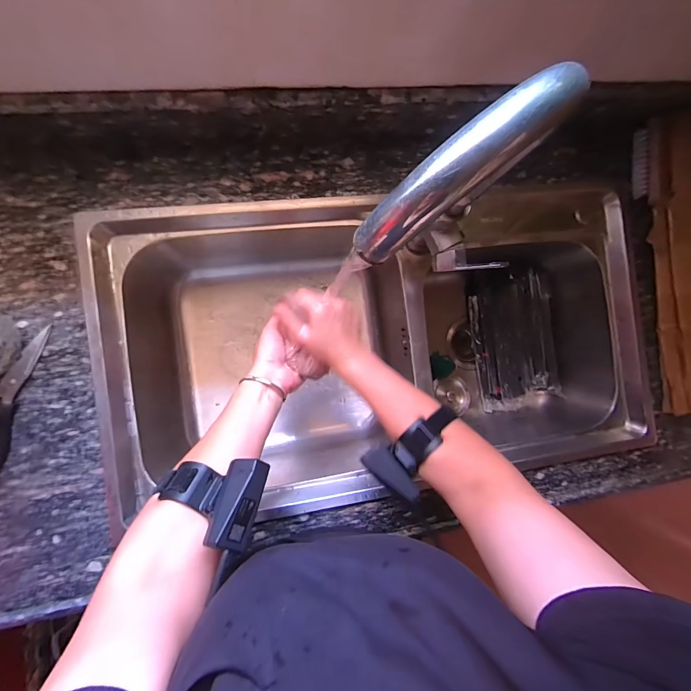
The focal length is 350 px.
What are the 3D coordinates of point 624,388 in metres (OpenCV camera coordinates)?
(0.456, 0.071, 0.557)

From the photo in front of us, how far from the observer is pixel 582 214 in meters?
0.57

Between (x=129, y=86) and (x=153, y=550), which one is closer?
(x=153, y=550)

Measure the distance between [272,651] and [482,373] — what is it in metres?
0.60

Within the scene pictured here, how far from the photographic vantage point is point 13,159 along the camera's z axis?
1.442ft

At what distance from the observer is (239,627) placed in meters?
0.20

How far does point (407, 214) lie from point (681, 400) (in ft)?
2.00

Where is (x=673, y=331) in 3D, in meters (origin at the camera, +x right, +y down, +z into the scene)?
(0.512, -0.021, 0.532)

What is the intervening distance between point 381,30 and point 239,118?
0.624ft

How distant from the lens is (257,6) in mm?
348

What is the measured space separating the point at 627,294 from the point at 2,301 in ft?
2.91

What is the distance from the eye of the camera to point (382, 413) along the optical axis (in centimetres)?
39.7

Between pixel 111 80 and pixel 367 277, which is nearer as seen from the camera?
pixel 111 80

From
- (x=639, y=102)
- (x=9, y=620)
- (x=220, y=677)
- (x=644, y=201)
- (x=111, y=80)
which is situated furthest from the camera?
(x=644, y=201)

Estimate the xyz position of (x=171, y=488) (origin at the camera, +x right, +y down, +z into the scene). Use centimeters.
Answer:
(-14.7, 12.1, 29.7)

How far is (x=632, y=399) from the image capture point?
0.55m

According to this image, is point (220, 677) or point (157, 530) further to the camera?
point (157, 530)

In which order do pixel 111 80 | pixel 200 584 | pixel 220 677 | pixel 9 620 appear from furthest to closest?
pixel 9 620
pixel 111 80
pixel 200 584
pixel 220 677

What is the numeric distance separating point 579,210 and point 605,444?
0.38 m

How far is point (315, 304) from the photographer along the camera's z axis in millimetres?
415

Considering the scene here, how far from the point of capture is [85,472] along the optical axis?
449 mm

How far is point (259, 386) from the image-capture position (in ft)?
1.33

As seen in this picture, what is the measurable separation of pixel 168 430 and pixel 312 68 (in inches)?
21.31
